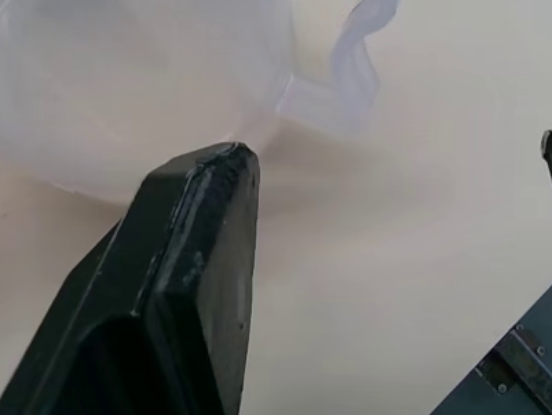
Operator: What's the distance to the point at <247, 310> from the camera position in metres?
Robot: 0.085
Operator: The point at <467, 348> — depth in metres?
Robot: 0.131
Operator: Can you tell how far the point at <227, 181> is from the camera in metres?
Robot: 0.076
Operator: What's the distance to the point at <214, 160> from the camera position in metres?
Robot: 0.080
